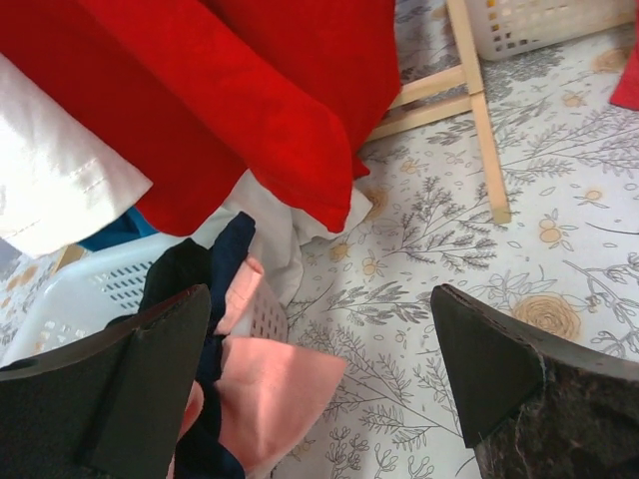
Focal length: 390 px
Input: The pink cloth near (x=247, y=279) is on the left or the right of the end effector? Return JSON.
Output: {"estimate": "left"}
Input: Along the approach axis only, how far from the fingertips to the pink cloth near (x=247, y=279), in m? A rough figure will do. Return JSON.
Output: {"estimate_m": 0.05}
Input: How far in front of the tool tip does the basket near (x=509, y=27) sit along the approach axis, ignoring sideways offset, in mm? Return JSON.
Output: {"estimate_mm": 287}
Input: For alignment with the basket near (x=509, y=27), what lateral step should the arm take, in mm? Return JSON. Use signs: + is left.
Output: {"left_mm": -165}
